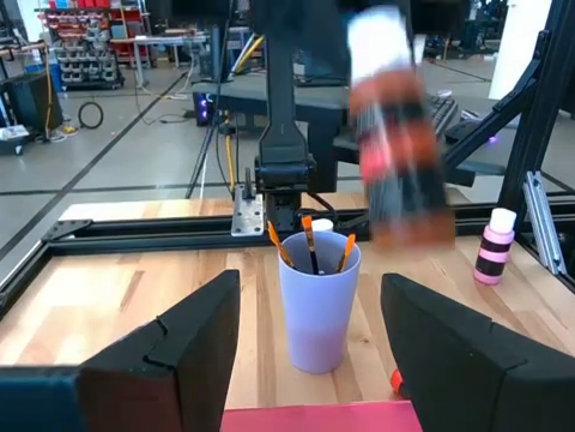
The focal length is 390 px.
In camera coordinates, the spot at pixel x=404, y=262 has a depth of 22.2 in.
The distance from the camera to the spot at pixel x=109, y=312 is 18.7 in.
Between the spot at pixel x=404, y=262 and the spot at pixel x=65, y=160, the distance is 138.8 in.
